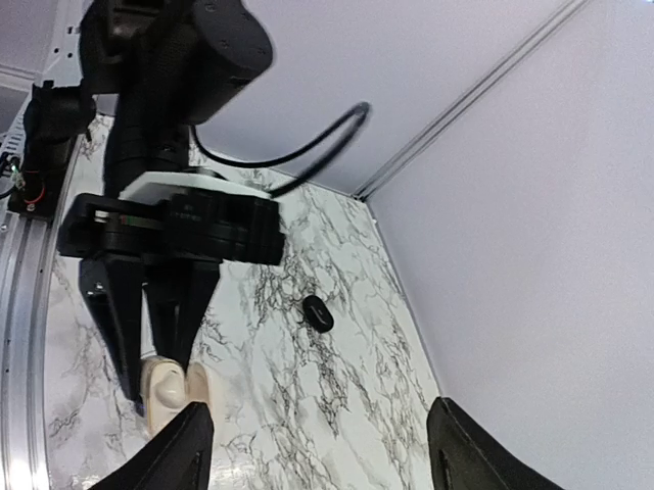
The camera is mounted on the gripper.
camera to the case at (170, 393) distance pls 159 millimeters.
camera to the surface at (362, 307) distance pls 681 millimeters.
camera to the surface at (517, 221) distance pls 665 millimeters.
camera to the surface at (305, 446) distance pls 426 millimeters.
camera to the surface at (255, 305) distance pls 519 millimeters.
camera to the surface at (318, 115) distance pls 741 millimeters.
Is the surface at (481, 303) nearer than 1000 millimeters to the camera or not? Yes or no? Yes.
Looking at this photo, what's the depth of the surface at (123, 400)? 317 millimeters.
